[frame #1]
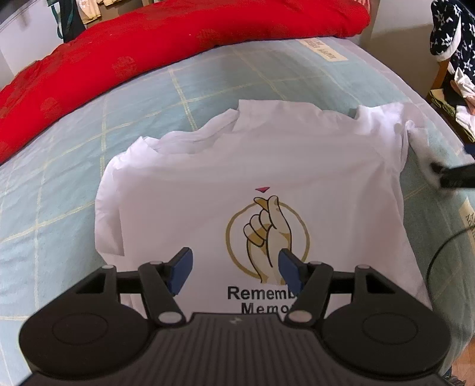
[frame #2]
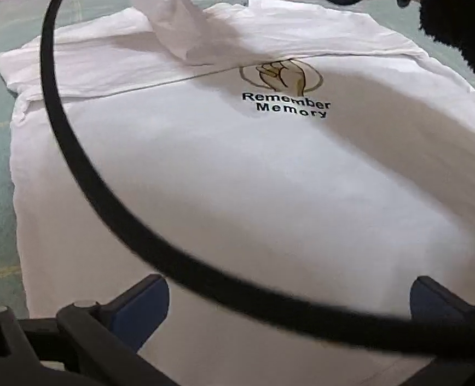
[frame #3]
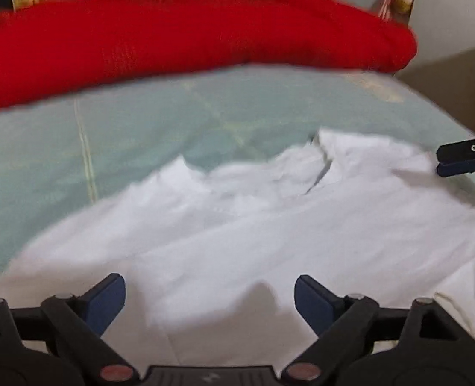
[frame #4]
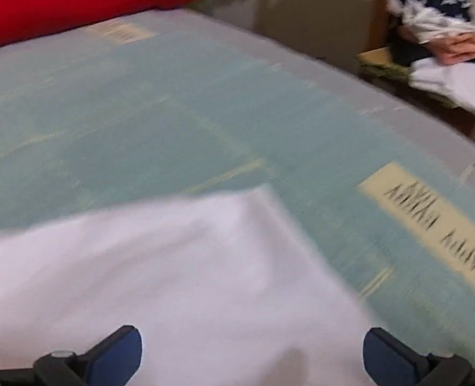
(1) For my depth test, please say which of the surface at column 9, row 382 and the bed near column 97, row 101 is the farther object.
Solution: The bed near column 97, row 101.
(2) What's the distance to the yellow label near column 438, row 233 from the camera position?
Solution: 33.5 centimetres.
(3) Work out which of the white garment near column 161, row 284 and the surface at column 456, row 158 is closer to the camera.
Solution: The white garment near column 161, row 284.
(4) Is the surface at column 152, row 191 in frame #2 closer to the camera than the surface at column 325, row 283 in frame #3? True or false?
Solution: False.
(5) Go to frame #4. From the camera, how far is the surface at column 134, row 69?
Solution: 52.5 centimetres.
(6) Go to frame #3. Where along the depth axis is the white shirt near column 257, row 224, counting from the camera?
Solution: 22.9 centimetres.
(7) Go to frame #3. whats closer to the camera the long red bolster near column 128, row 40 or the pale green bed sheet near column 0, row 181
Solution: The pale green bed sheet.
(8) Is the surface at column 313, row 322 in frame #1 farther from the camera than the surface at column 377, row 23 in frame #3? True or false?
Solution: False.
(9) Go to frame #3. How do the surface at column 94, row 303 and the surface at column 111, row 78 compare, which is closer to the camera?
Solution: The surface at column 94, row 303.
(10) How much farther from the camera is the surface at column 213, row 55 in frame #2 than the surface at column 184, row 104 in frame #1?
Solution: 5.3 centimetres.
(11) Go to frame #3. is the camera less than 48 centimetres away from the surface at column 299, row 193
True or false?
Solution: True.
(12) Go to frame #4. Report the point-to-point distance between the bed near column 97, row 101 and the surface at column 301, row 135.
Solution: 23.8 centimetres.
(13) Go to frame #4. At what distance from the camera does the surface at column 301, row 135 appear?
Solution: 42.9 centimetres.
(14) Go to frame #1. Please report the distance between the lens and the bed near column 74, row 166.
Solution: 28.6 centimetres.
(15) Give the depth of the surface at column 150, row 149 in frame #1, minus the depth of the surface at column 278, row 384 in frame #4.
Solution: 8.9 centimetres.
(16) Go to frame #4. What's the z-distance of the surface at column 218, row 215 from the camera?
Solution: 29.1 centimetres.
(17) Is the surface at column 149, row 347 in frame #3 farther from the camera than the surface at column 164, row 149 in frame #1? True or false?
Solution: False.
